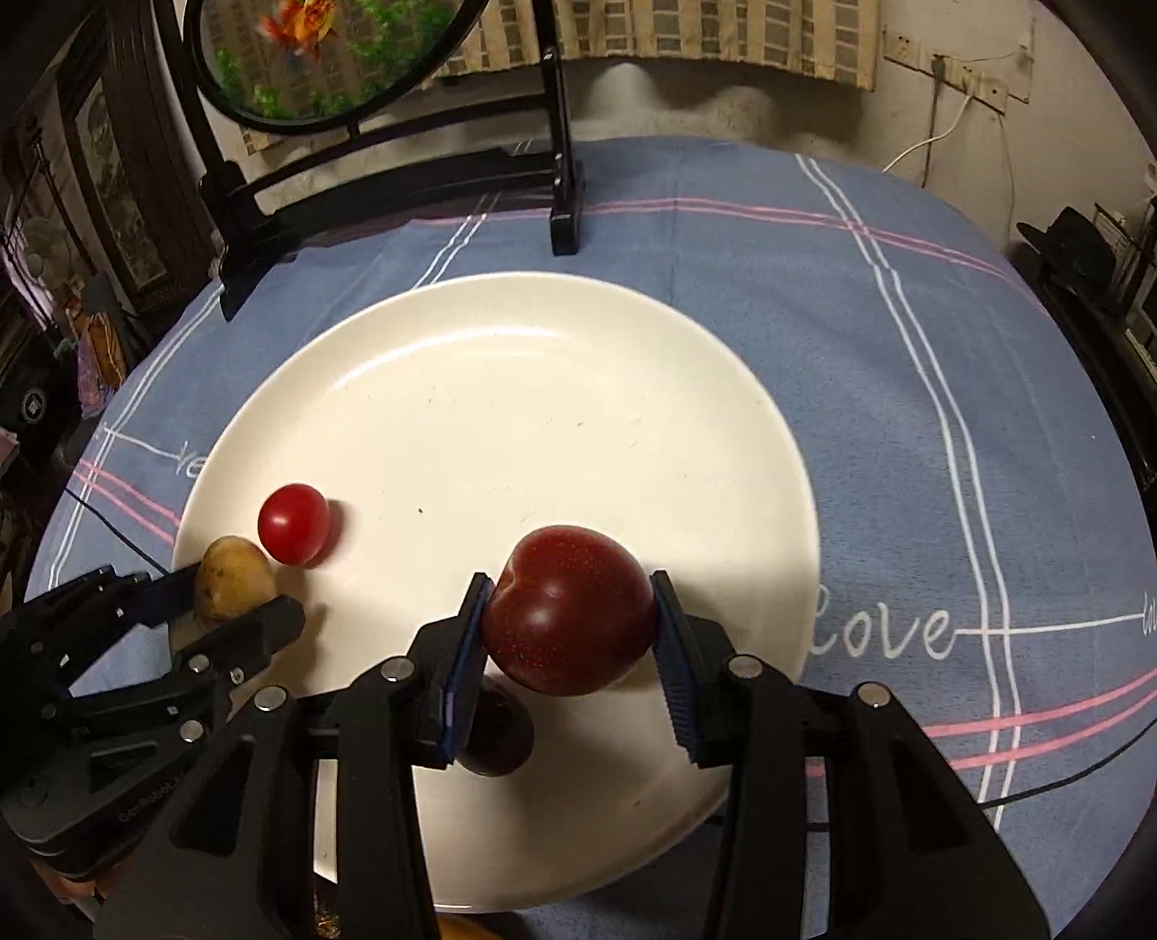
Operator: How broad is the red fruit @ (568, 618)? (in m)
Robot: 0.038 meters
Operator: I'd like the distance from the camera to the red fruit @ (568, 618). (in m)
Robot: 0.089 meters
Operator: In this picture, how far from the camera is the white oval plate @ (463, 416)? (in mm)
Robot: 192 millimeters
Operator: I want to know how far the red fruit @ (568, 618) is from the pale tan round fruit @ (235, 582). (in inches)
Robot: 4.7 inches
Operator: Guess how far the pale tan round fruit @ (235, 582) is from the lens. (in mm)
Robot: 118 millimeters
